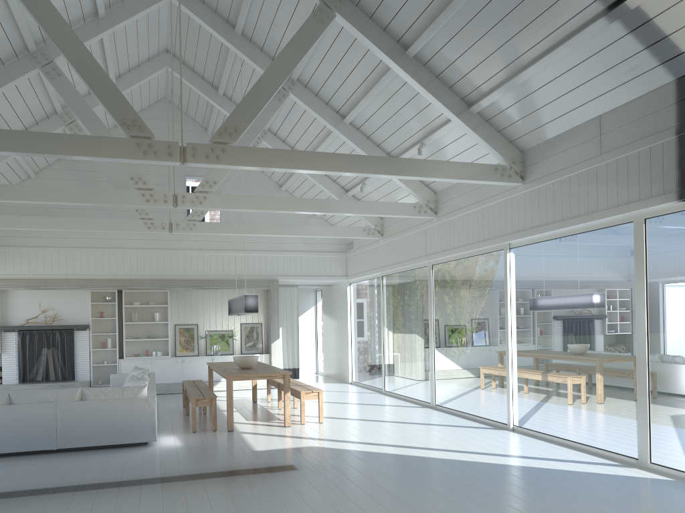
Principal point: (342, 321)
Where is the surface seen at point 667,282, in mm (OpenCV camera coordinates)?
(2917, -343, 5286)

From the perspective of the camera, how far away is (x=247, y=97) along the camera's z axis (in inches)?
242

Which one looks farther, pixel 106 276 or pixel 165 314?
pixel 165 314

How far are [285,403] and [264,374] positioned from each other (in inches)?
20.1

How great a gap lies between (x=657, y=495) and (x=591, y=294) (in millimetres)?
2245

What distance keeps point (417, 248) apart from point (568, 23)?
514cm

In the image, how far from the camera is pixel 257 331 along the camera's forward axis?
13446mm

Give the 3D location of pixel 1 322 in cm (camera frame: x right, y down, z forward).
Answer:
(-674, 4, 1164)

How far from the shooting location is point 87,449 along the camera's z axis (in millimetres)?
6911

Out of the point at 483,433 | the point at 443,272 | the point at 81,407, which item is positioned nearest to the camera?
the point at 81,407

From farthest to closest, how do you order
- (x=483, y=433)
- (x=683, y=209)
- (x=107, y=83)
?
(x=483, y=433) > (x=107, y=83) > (x=683, y=209)

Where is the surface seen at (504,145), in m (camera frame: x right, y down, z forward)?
(1.95, -2.12, 7.09)

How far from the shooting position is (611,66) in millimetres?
5345

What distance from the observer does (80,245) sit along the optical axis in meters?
12.0

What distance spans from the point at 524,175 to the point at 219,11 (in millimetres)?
4853

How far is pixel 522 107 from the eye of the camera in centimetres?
650

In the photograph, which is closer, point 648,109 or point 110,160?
point 648,109

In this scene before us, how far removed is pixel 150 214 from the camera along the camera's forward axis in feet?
33.7

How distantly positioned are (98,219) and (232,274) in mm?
3496

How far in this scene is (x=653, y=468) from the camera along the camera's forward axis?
5.46m

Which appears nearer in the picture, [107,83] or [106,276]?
[107,83]

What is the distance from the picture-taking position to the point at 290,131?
34.3 feet

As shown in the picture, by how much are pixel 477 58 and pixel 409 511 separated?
467cm
